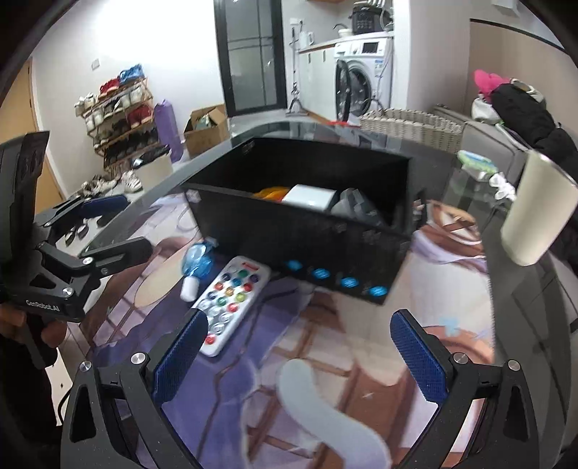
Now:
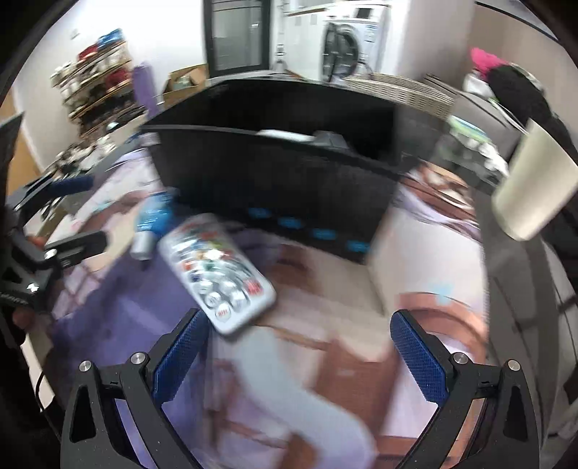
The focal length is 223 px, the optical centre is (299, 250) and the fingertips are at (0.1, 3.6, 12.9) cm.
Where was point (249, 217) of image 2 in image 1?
[282, 267]
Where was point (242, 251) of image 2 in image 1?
[278, 296]
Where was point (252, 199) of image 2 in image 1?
[284, 252]
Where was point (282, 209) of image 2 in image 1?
[310, 262]
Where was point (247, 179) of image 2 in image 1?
[282, 238]
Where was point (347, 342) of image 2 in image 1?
[369, 370]
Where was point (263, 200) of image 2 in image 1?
[294, 254]
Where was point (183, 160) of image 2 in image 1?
[219, 216]
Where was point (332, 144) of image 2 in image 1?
[351, 202]
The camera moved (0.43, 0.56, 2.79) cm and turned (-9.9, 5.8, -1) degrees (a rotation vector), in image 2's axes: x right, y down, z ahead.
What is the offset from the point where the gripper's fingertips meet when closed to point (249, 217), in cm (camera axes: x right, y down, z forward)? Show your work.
In image 1: (282, 267)
Lens distortion: too large to triangulate
Estimated depth ≈ 14.7 cm
Right of the camera ≈ -3.4 cm
Down from the camera ≈ -2.3 cm
From the fingertips = (right, down, depth) − fingertips = (-3.4, -2.3, 14.7) − (0.1, 3.6, 12.9) = (-3.5, -5.9, 1.8) cm
Is that point where the fingertips would close? no
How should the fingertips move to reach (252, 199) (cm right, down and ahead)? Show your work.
In image 1: (284, 252)
Lens distortion: too large to triangulate
Estimated depth ≈ 13.2 cm
Right of the camera = (x − centre x) × depth ÷ focal length = (252 − 299) × 13.2 ÷ 223 = -2.8 cm
Down from the camera = (y − centre y) × depth ÷ focal length = (199 − 250) × 13.2 ÷ 223 = -3.0 cm
From the fingertips = (right, down, depth) − fingertips = (-2.8, -3.0, 13.2) − (0.1, 3.6, 12.9) = (-2.9, -6.6, 0.3) cm
Is that point where the fingertips would close? no
